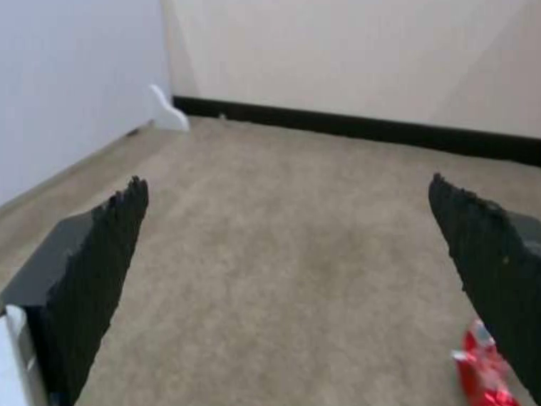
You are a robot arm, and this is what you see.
the can near (486, 381)/pixel (403, 159) farther from lens = pixel (403, 159)
closer to camera (pixel (34, 75) vs pixel (37, 265)) = pixel (37, 265)
sensor-to-pixel (95, 30) distance = 91.1 cm
pixel (140, 310) observed depth = 54.2 cm
pixel (435, 79) observed depth = 89.7 cm
pixel (524, 93) depth (from camera) = 83.1 cm
